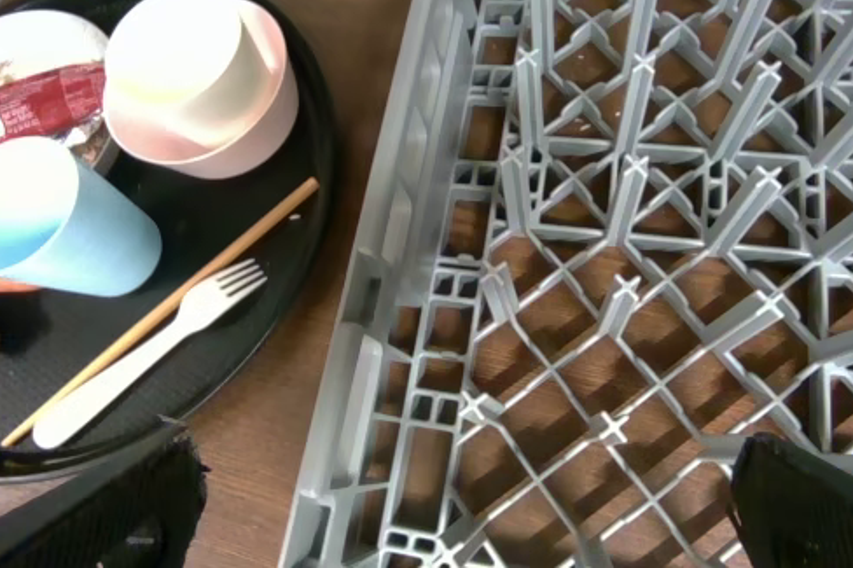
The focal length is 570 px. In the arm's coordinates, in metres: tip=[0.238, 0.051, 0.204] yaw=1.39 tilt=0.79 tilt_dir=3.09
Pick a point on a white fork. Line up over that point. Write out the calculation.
White fork: at (159, 352)
Going straight down, the gripper lands at: (522, 460)
Gap right in the picture ≈ -0.213 m
Gap up in the picture ≈ 0.059 m
Picture right, in the arm's axes = (cos(yaw), sin(yaw)) = (cos(1.39), sin(1.39)) = (0.180, 0.984)
Picture up, in the arm's axes = (-sin(yaw), cos(yaw)) = (-0.984, 0.180)
Move = gap right · picture right + gap up · picture up = -0.213 · (0.180, 0.984) + 0.059 · (-0.984, 0.180) = (-0.096, -0.199) m
New position = tip + move = (0.238, 0.051) + (-0.096, -0.199) = (0.142, -0.148) m
Length of the move = √((-0.096)² + (-0.199)²) = 0.221 m
Lined up already (within 0.02 m)? 0.221 ≥ 0.02, so no
